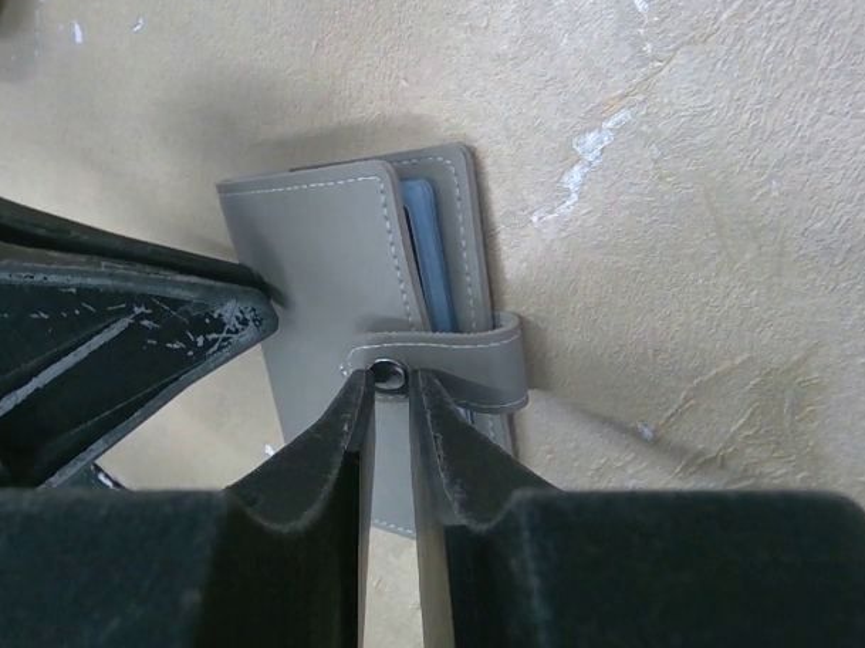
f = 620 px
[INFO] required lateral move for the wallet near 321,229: left
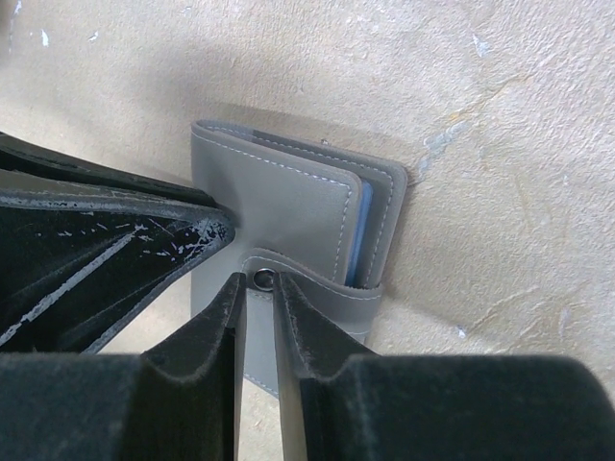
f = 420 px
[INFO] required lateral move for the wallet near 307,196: right
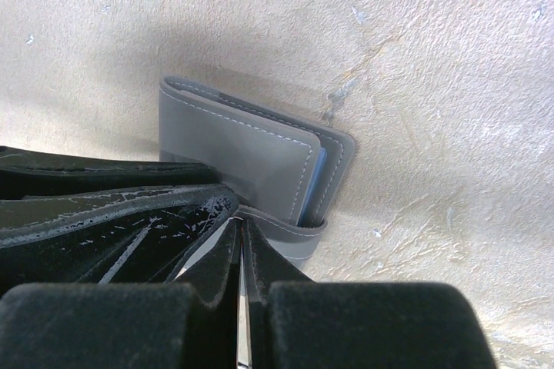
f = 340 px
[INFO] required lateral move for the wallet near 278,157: right
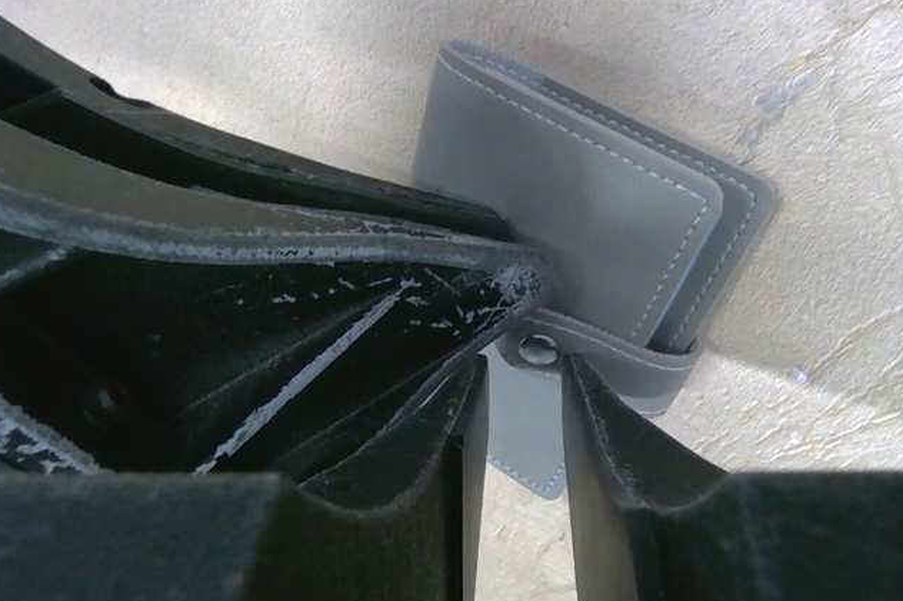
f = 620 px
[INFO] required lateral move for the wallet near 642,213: right
